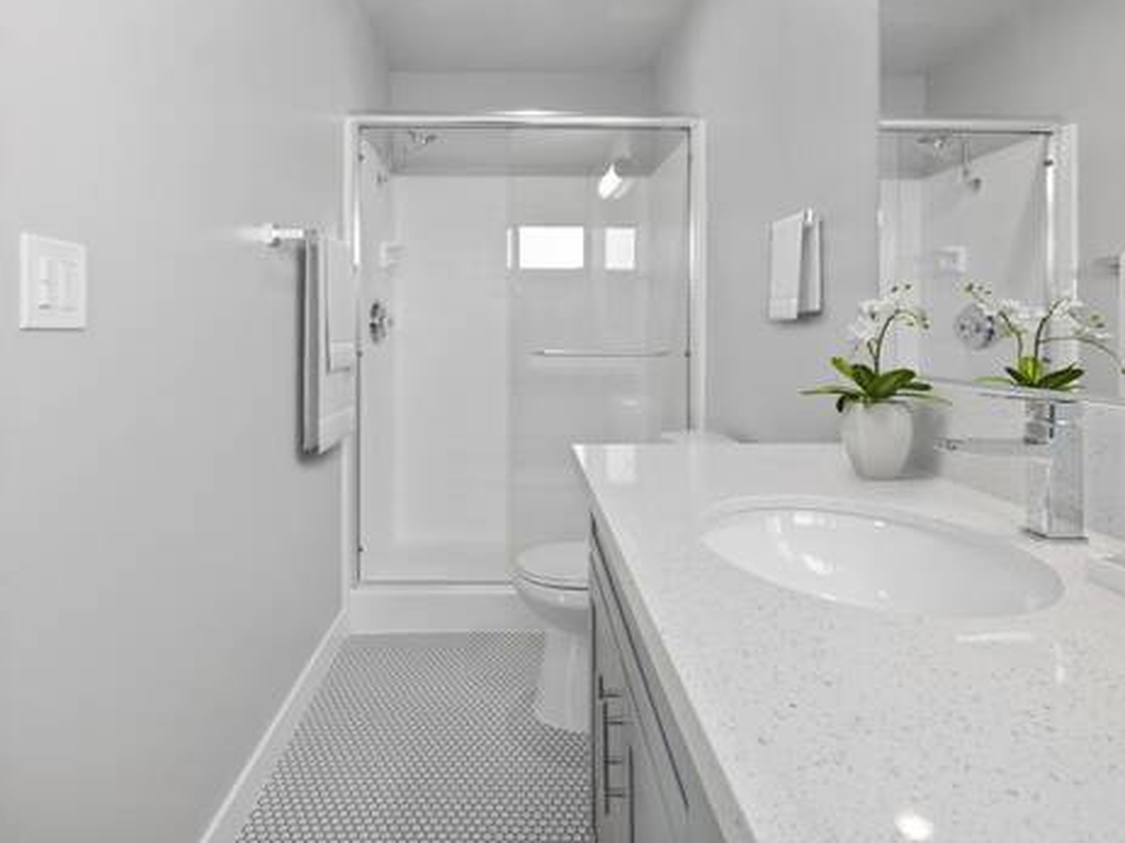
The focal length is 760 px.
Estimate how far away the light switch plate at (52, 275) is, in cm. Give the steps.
Opposite edges: (52, 237), (52, 330)
Actual span ≈ 12.4 cm
Span in pixels = 330 - 237 = 93 px
Distance = focal length × actual span / span in pixels = 760 × 12.4 / 93 = 101.3 cm
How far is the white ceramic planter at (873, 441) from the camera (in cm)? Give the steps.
Opposite edges: (878, 402), (878, 481)
Actual span ≈ 13.2 cm
Span in pixels = 481 - 402 = 79 px
Distance = focal length × actual span / span in pixels = 760 × 13.2 / 79 = 127.0 cm
